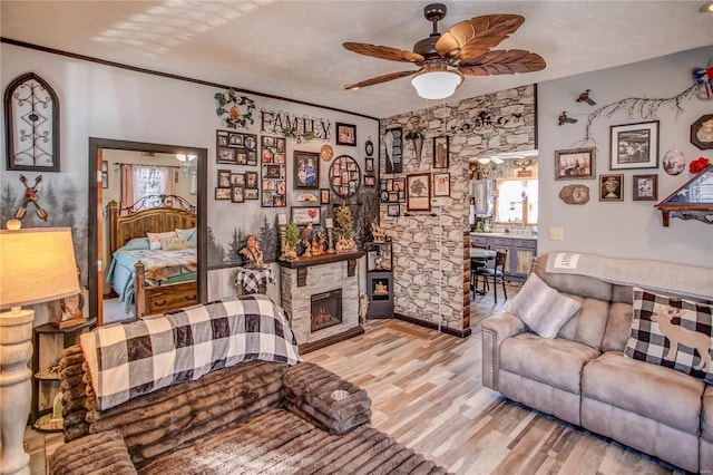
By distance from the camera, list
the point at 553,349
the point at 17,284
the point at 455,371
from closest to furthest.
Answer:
the point at 17,284
the point at 553,349
the point at 455,371

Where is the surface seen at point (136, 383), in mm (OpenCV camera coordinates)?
(-1068, 706, 1882)

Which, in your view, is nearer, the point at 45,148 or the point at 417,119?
the point at 45,148

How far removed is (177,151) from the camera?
12.1 feet

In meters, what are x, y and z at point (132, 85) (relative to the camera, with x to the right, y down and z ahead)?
(-1.98, -1.34, 3.41)

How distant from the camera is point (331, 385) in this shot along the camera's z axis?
2176mm

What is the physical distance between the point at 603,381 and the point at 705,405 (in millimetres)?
522

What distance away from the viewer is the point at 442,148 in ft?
16.0

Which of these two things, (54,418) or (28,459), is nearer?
(28,459)

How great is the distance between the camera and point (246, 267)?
13.6 feet

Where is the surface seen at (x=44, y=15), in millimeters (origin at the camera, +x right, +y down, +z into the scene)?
(-1993, -1418, 2473)

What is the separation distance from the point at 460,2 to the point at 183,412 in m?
2.74

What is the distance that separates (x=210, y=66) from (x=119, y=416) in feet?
9.27

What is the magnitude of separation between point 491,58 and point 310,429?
229cm

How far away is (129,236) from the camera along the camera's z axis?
625cm

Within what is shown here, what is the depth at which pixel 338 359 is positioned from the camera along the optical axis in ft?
13.6

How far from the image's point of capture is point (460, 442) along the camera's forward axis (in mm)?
2719

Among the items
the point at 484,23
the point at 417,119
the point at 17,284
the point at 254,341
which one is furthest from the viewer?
the point at 417,119

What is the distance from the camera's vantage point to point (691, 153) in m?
3.13

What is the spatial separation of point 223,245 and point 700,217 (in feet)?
13.9

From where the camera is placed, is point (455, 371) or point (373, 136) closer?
point (455, 371)

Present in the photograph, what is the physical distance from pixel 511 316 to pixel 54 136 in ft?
13.4

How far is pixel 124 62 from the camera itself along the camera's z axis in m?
3.32
